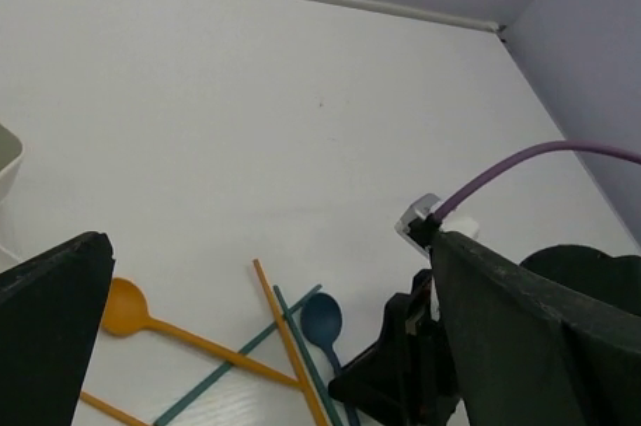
Rotate the picture 90 degrees clockwise. Does the orange utensil located at (126, 317) end up above or below the dark blue spoon located at (320, 314)?
Answer: Above
If a reach ended at the dark blue spoon located at (320, 314) instead of the orange utensil located at (126, 317), which way must the arm go to fix it, right or left?
Answer: Left
